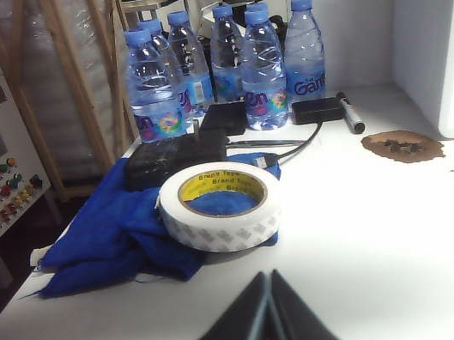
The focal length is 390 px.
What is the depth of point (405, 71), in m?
0.612
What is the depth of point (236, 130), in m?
0.594
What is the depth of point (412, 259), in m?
0.330
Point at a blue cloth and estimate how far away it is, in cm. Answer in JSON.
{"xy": [117, 238], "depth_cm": 37.2}
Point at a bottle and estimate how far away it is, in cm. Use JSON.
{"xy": [263, 74], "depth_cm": 55.3}
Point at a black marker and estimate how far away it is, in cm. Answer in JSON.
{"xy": [354, 119], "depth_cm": 55.3}
